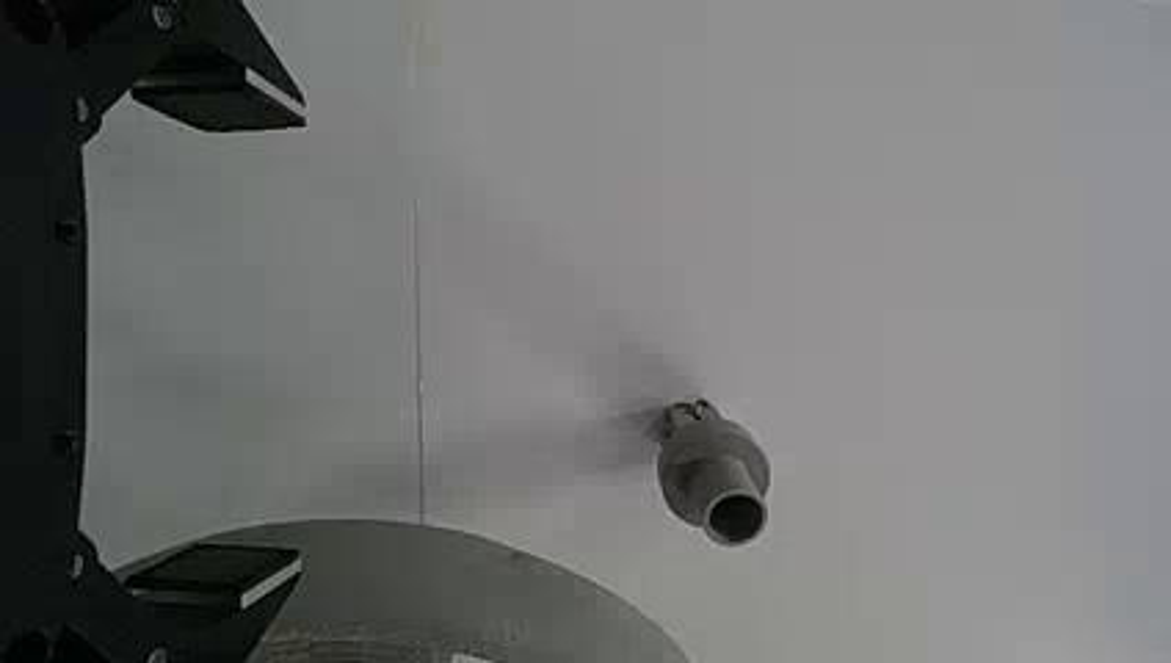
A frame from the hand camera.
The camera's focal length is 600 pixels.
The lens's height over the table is 400 mm.
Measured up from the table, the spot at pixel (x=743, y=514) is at 100 mm.
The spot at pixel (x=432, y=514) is 0 mm above the table.
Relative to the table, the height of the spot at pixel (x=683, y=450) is 72 mm.
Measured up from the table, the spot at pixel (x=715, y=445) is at 76 mm.
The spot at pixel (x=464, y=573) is 245 mm above the table.
